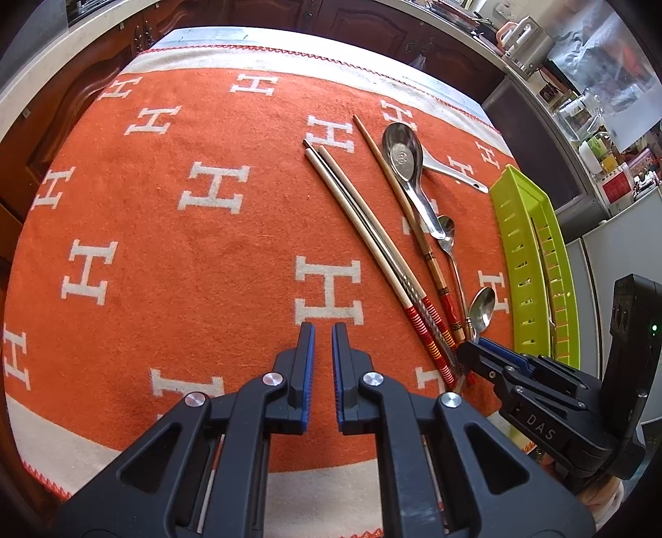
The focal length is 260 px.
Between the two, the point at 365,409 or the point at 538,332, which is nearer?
the point at 365,409

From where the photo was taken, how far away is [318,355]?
0.151 m

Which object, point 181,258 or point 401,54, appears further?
point 401,54

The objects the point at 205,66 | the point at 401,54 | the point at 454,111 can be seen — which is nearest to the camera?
the point at 205,66

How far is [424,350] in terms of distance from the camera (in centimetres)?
17.2

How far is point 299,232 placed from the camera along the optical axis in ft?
0.578

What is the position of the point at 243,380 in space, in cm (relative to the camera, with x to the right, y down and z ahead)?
(-4.7, 7.0, 13.2)

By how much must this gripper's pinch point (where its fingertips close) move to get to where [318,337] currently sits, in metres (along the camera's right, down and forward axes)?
(-0.003, 0.013, 0.024)

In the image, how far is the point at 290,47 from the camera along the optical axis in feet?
0.926

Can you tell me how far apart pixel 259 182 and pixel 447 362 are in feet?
0.657

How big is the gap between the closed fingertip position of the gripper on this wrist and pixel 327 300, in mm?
35

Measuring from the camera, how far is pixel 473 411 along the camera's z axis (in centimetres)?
5.7

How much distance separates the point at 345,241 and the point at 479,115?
0.472 metres

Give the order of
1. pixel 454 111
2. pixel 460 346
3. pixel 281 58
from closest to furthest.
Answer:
1. pixel 460 346
2. pixel 281 58
3. pixel 454 111

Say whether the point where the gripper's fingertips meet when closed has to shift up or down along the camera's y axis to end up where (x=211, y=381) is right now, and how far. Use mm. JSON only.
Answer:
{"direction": "down", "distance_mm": 36}

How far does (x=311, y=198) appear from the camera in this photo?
0.622 ft

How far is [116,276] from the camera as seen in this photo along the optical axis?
0.127 metres

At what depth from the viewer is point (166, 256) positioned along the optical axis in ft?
0.470

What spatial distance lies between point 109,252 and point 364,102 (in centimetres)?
30.1

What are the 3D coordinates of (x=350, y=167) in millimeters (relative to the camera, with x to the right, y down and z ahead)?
(23, -81, 212)

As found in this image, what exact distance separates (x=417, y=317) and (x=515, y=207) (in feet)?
0.629

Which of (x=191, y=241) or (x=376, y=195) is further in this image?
(x=376, y=195)

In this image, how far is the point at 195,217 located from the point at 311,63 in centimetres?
27.4

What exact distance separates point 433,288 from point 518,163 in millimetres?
829

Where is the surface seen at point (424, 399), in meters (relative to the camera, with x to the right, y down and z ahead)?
(0.033, 0.046, 0.071)

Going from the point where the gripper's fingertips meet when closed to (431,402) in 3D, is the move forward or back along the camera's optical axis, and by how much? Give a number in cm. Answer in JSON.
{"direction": "back", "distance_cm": 6.2}

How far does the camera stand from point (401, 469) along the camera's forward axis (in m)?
0.041
